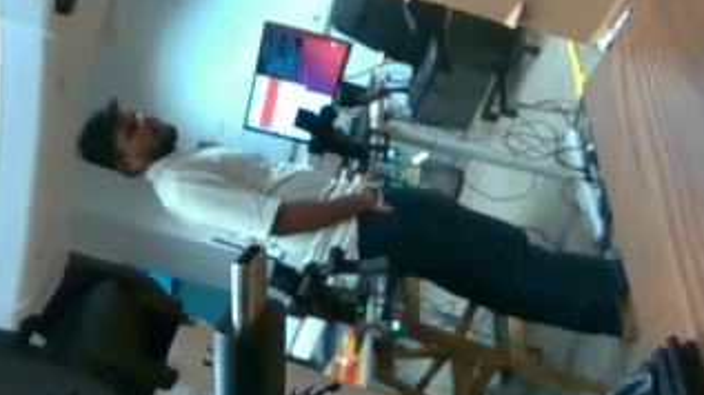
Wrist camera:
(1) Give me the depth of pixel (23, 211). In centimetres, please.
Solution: ~32.1cm
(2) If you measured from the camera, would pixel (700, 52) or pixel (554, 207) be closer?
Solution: Pixel (700, 52)
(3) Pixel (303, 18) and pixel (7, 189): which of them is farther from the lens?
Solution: Pixel (303, 18)
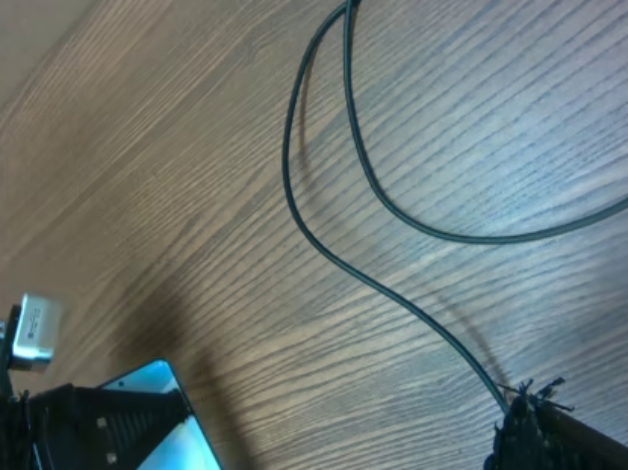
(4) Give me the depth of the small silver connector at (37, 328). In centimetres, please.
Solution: ~27.7cm
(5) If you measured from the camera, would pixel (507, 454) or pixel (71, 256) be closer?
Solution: Pixel (507, 454)
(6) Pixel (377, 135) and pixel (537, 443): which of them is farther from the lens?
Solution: Pixel (377, 135)
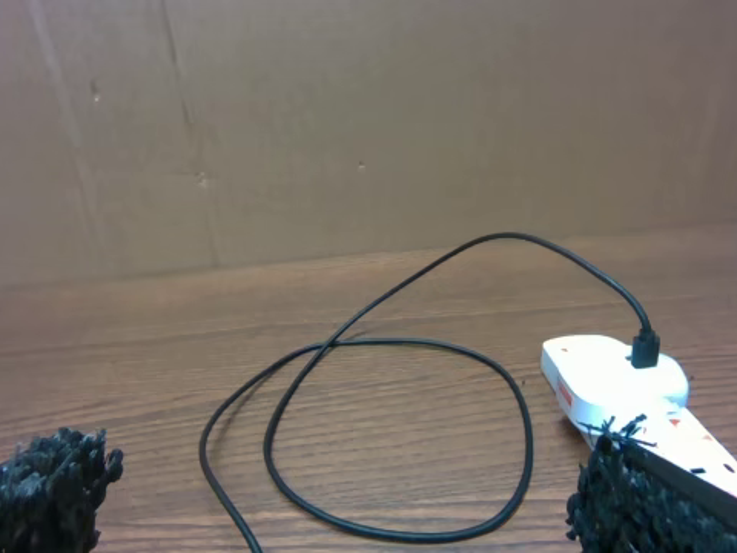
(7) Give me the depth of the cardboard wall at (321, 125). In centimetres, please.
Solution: ~56.9cm
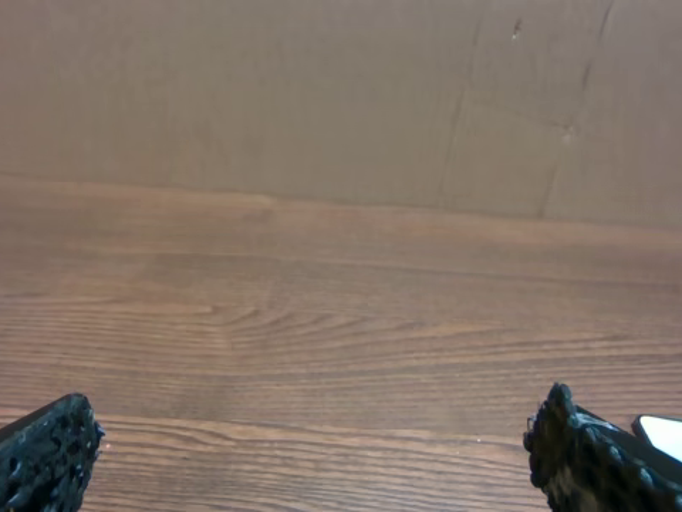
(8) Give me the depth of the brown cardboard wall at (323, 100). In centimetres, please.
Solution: ~57.1cm
